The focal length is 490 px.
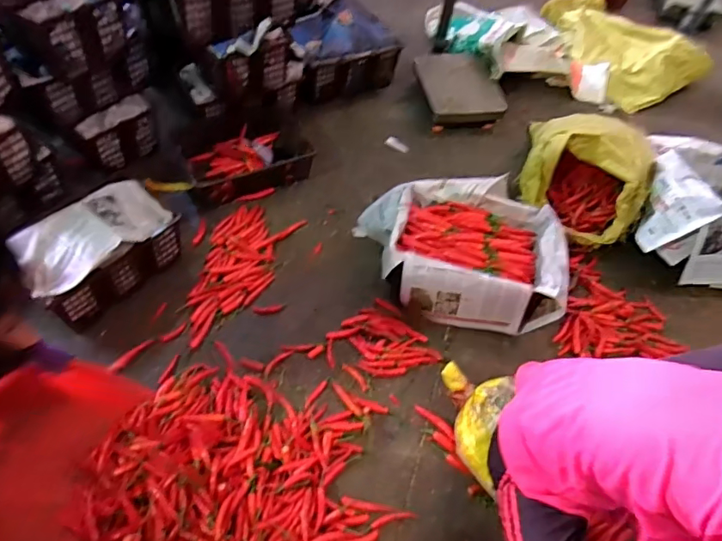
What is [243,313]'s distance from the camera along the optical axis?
145.0 cm

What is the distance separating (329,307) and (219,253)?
0.390m

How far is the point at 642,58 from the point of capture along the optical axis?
227.9 cm

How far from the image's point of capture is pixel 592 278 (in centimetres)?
166.2

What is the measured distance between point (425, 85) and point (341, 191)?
2.186ft

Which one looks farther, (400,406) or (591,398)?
(400,406)

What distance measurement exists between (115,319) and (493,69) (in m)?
1.759

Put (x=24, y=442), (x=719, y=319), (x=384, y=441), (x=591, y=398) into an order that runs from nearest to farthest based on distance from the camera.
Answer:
(x=591, y=398) < (x=24, y=442) < (x=384, y=441) < (x=719, y=319)

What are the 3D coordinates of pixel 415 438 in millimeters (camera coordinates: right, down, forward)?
(140, 442, 1316)

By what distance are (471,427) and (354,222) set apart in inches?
30.42

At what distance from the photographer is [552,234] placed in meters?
1.488

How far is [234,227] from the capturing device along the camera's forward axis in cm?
160.8

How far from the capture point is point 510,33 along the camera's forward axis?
205.0cm

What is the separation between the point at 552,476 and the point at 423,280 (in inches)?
23.91

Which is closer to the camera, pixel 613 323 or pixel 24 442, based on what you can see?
pixel 24 442

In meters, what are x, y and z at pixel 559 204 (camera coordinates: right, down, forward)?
(0.674, -0.225, 1.754)

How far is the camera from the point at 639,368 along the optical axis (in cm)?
93.2

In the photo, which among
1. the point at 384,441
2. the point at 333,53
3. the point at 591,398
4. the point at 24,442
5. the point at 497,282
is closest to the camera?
the point at 591,398

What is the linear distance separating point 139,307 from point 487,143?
1.441m

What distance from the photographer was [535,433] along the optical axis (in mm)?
999

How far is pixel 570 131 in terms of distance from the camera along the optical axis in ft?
5.146

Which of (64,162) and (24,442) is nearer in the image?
(24,442)

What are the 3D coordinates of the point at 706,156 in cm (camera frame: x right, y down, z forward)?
(108.7, -36.0, 166.5)
